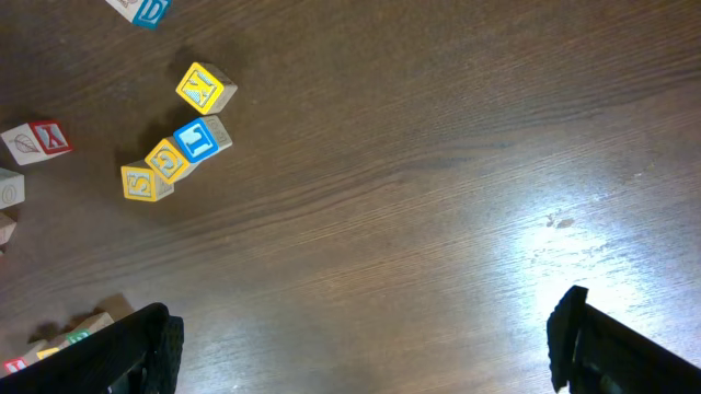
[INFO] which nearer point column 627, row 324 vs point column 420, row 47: point column 420, row 47
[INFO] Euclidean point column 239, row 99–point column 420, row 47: 16 centimeters
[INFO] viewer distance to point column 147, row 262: 38 centimeters
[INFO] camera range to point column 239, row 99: 32 centimeters
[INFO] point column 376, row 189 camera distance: 33 centimeters
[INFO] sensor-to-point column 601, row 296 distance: 35 centimeters
